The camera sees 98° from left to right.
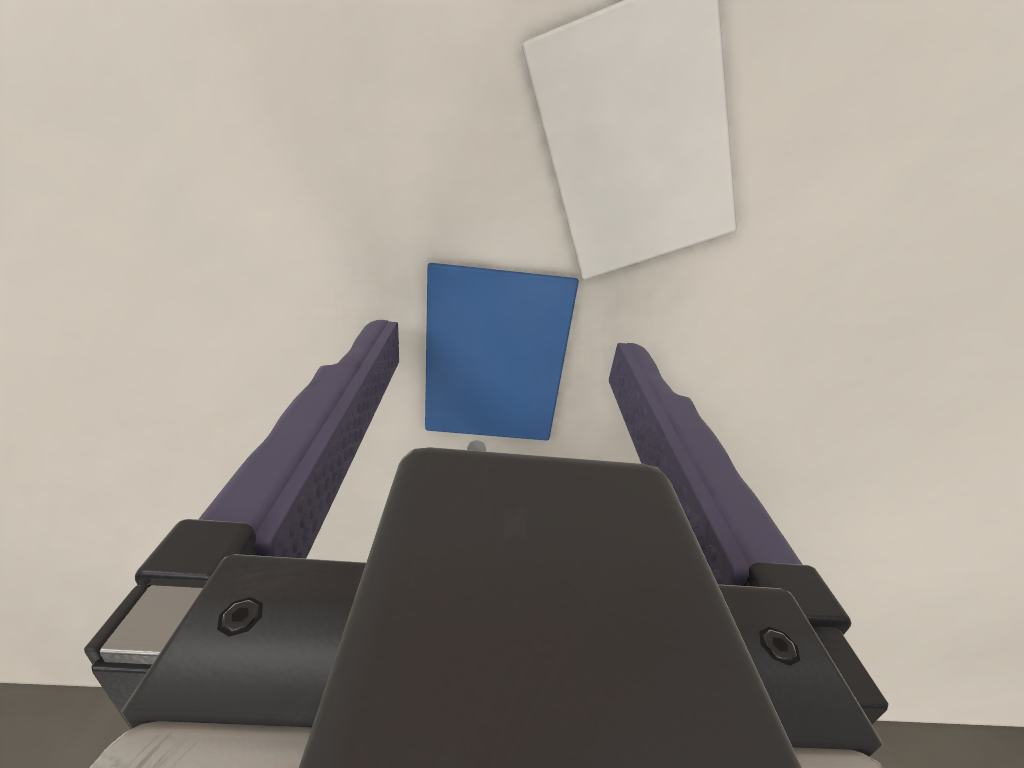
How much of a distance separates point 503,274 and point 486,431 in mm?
76

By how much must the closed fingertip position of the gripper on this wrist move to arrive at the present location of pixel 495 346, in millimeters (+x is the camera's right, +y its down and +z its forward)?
(-5, -4, 21)

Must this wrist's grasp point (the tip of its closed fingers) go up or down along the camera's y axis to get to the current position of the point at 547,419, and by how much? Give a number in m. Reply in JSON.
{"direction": "down", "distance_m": 0.029}

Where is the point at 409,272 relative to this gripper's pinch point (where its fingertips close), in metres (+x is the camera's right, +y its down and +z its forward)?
(-0.039, -0.032, 0.008)

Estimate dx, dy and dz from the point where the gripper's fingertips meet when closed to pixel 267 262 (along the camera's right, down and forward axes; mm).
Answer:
(-94, -35, 5)

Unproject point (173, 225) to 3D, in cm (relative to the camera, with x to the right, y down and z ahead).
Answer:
(-12.7, -6.0, 16.6)

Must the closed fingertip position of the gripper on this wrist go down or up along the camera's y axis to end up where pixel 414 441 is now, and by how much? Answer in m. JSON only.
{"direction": "down", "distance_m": 0.040}

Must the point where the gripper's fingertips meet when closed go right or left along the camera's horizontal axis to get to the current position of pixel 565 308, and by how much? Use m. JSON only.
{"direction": "right", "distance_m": 0.024}

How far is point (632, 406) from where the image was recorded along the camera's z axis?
0.141 metres

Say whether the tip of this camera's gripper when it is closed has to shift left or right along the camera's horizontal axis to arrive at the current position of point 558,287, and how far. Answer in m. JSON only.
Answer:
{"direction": "right", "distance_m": 0.020}

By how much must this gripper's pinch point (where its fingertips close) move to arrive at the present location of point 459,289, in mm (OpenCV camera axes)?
(-19, -26, 8)

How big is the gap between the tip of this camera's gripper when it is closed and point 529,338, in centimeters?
2.2

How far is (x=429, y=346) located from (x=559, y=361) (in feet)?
0.184

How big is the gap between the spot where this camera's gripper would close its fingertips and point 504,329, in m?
0.020

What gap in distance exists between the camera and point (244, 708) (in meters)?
0.045

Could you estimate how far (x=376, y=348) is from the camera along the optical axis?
0.463 feet

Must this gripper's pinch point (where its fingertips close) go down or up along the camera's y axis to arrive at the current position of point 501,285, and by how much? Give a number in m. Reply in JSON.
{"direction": "up", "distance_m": 0.027}

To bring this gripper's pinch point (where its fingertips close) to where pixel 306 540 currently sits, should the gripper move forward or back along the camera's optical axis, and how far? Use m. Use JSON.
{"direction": "back", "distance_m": 0.079}

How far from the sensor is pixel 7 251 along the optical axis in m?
0.171

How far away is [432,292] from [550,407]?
0.242 ft
